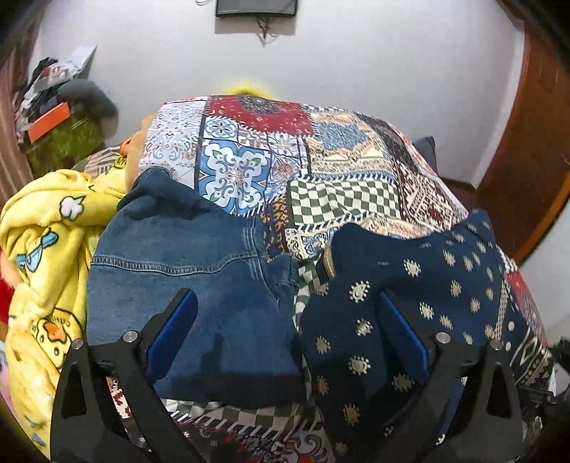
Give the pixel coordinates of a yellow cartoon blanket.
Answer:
(46, 249)

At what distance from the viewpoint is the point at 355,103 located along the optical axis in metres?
1.10

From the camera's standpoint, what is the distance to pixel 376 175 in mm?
349

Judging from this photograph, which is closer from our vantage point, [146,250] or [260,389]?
[260,389]

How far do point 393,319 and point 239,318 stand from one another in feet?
0.45

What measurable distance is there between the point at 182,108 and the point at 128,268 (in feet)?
1.11

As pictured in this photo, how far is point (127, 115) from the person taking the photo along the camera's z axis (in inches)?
37.97

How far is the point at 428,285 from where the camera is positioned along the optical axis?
101mm

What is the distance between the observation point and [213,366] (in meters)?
0.14

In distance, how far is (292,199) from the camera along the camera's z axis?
0.32 meters

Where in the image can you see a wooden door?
(527, 142)

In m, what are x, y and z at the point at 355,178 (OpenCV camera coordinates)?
(0.117, -0.086, 0.350)

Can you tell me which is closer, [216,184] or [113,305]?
[113,305]

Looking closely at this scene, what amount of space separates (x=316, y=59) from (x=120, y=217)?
1.18 metres

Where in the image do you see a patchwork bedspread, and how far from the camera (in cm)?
[349,199], 31.6 cm

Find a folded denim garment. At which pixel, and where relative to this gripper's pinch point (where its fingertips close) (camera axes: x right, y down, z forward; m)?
(192, 271), offset (-0.114, 0.016, 0.116)

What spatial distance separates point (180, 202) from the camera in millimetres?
269

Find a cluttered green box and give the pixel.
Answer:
(60,142)

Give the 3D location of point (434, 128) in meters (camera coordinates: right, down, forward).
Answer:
(1.074, -0.728, 1.186)

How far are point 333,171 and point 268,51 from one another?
0.97 meters

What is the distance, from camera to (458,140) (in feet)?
4.05

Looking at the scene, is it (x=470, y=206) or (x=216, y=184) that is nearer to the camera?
(x=216, y=184)
